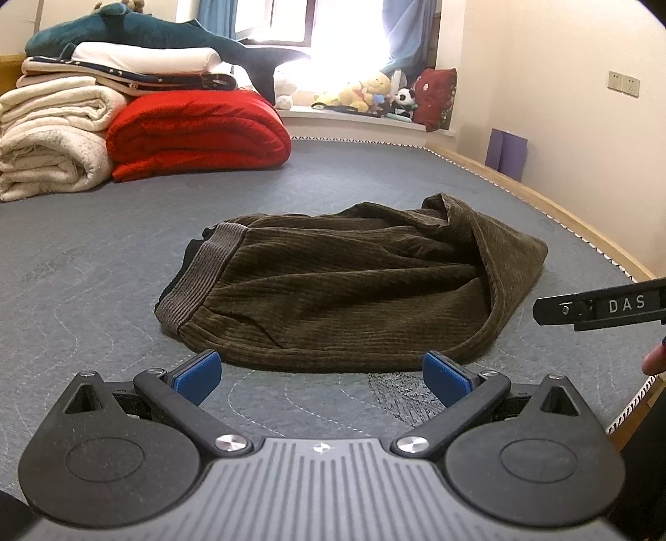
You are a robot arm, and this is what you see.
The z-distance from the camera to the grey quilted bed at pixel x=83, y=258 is 448 mm.
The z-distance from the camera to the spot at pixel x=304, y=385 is 293 mm.
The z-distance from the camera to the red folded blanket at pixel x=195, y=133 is 824 mm.
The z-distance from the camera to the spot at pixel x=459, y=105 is 1491 mm.
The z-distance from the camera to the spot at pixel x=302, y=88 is 1643 mm.
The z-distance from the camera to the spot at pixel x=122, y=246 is 495 mm.
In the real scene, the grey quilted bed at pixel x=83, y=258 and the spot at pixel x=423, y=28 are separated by 2322 mm, point to point.
